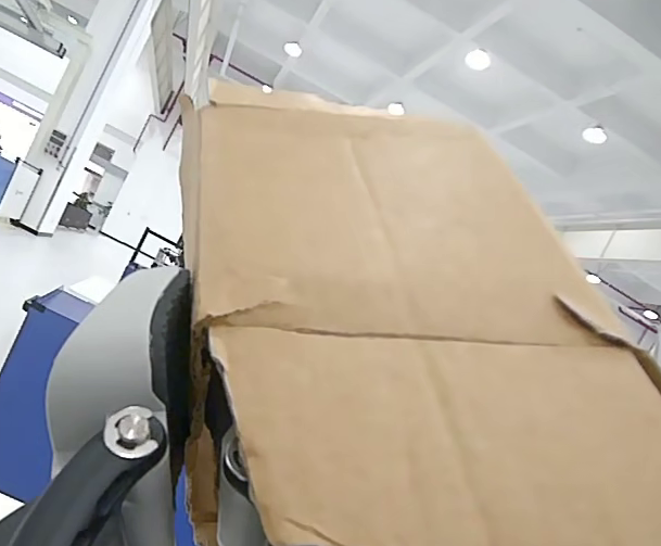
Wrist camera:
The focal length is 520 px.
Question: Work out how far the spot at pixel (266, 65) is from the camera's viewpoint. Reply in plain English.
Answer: I'd estimate 12.00 m.

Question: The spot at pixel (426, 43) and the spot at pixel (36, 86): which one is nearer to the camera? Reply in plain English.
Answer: Closer: the spot at pixel (36, 86)

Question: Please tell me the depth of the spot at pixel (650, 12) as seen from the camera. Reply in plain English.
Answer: 7.73 m, roughly.

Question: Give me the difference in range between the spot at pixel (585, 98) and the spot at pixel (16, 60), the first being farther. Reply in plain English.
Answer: Looks like 1.99 m.

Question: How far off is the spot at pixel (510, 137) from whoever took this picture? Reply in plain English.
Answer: 10.80 m, roughly.

